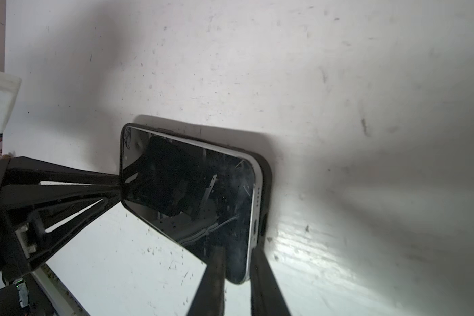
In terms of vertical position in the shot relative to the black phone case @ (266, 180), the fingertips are further down.
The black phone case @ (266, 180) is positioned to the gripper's right.
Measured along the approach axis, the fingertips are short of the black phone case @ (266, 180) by 4.4 cm.
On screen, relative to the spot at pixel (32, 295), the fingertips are higher.
